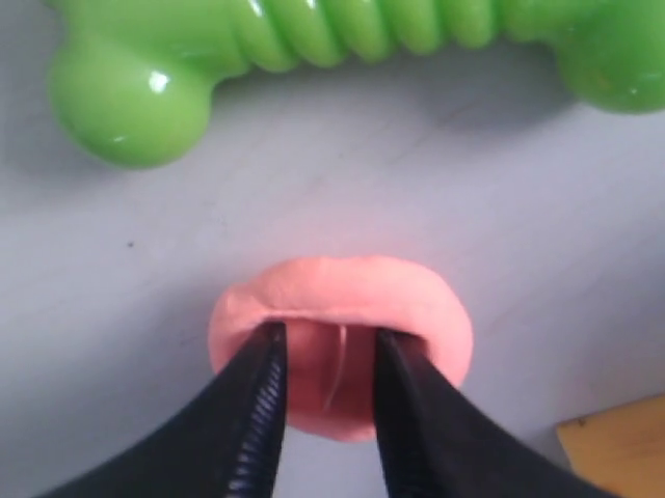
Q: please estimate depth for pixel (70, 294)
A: About 13.9 cm.
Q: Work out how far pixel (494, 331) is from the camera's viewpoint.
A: Close to 14.1 cm.
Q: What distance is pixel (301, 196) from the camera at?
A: Around 12.8 cm.
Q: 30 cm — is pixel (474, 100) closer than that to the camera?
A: Yes
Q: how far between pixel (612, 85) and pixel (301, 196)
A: Straight line: 7.0 cm.
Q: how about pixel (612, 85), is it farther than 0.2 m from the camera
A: No
